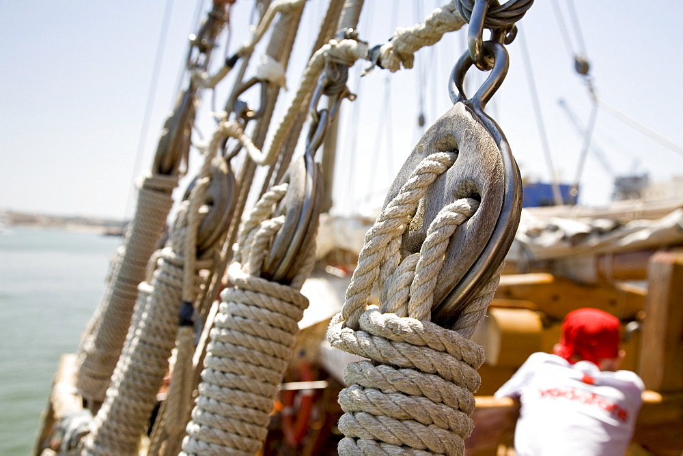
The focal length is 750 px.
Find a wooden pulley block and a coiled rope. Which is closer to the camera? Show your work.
Wooden pulley block: at (466, 181), depth ≈ 75.0 cm
Coiled rope: at (123, 289), depth ≈ 164.7 cm
Compare the depths: 75.0 < 164.7
Closer: wooden pulley block
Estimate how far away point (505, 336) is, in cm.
184.2
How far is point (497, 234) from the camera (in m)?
0.72
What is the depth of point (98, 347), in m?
1.66
